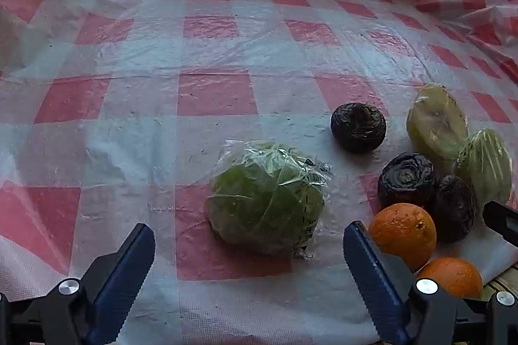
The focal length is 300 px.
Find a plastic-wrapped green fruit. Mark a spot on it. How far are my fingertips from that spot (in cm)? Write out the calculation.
Where the fingertips would meet: pixel (250, 228), depth ~ 13.1 cm
Plastic-wrapped green fruit: pixel (264, 204), depth ~ 12.6 cm
Ahead = object depth - fingertip depth = 12.6 - 13.1 = -0.5 cm
Right of the fingertips ~ 0.6 cm
Down from the fingertips ~ -1.2 cm
Straight-line distance = sqrt(ahead**2 + right**2 + down**2) = sqrt((-0.5)**2 + 0.6**2 + (-1.2)**2) = 1.4 cm
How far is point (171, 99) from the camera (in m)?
0.207
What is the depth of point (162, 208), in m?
0.150
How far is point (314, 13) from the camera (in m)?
0.354
